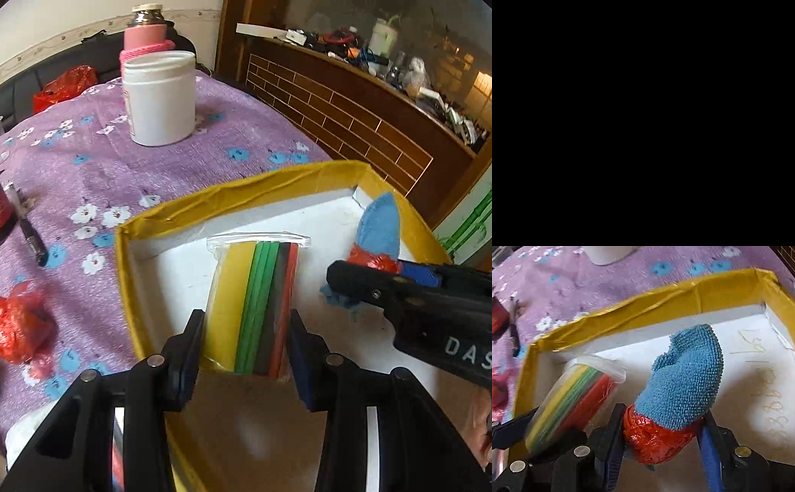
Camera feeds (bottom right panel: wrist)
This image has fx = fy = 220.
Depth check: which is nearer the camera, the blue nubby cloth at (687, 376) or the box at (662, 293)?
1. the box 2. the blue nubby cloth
2

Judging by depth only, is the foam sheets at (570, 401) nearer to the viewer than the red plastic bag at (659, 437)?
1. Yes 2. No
2

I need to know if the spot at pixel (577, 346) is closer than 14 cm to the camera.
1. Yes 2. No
2

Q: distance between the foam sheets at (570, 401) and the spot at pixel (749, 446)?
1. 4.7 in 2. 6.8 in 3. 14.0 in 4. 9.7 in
1

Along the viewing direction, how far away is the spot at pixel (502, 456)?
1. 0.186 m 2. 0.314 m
1

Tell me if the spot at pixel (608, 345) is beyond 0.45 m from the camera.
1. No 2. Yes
1

